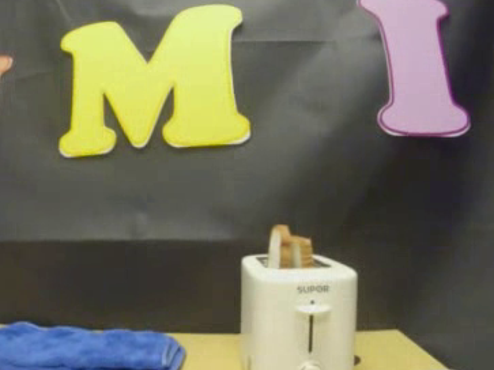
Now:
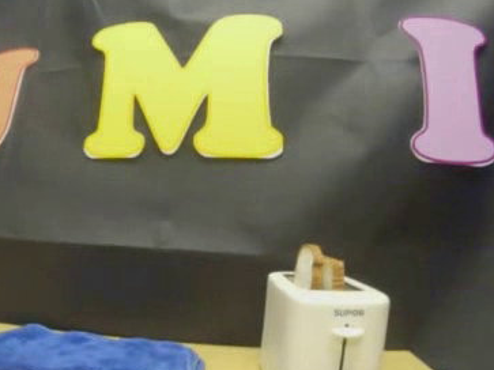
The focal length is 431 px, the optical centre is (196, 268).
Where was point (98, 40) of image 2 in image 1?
[66, 42]
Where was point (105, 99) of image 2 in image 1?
[76, 99]
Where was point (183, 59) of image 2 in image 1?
[147, 53]
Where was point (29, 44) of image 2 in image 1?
[2, 51]
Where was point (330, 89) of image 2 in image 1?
[294, 71]
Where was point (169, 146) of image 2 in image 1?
[139, 139]
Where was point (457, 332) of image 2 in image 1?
[445, 308]
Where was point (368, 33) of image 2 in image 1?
[329, 13]
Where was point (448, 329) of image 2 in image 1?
[435, 306]
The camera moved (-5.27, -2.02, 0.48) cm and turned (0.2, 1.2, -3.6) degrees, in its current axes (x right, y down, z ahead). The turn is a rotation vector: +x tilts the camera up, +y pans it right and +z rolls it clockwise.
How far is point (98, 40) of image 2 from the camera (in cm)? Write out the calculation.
Match in image 1: (66, 42)
Lens distortion: too large to triangulate
Estimated depth ≈ 73.1 cm
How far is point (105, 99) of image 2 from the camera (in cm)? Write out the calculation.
Match in image 1: (76, 99)
Lens distortion: too large to triangulate
Estimated depth ≈ 73.9 cm
